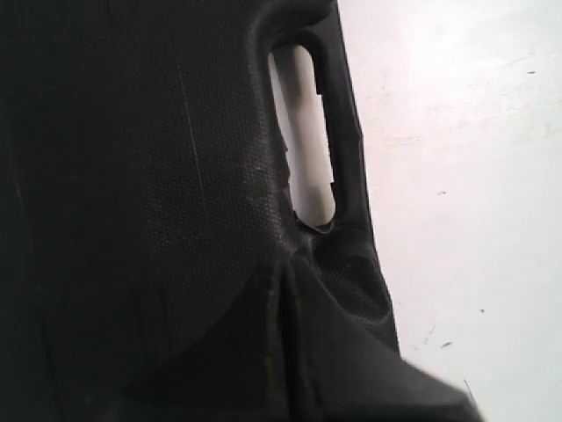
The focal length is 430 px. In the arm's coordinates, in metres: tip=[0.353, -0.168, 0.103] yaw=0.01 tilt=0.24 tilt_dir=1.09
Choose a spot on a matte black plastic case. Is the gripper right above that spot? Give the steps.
Matte black plastic case: at (169, 292)
Going straight down, the gripper lands at: (266, 246)
Error right in the picture ≈ -0.039 m
Error up in the picture ≈ -0.018 m
Picture right, in the arm's axes = (cos(yaw), sin(yaw)) = (cos(0.01), sin(0.01)) = (1.000, 0.010)
Picture up, in the arm's axes = (-sin(yaw), cos(yaw)) = (-0.010, 1.000)
Move = error right × picture right + error up × picture up = -0.039 × (1.000, 0.010) + (-0.018) × (-0.010, 1.000) = (-0.039, -0.018) m
Goal = tip + move = (0.353, -0.168) + (-0.039, -0.018) = (0.314, -0.186) m
Distance to move = √((-0.039)² + (-0.018)²) = 0.043 m
Lined up (within 0.02 m)? 0.043 ≥ 0.02, so no
